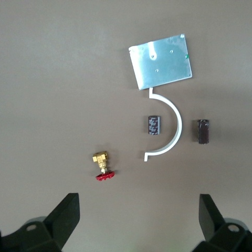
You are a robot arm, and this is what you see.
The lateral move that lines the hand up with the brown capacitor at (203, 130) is 0.143 meters to the right.
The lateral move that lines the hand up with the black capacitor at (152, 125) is 0.013 meters to the right.
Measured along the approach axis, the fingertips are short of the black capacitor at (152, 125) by 0.363 meters.
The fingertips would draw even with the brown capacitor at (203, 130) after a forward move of 0.367 meters.
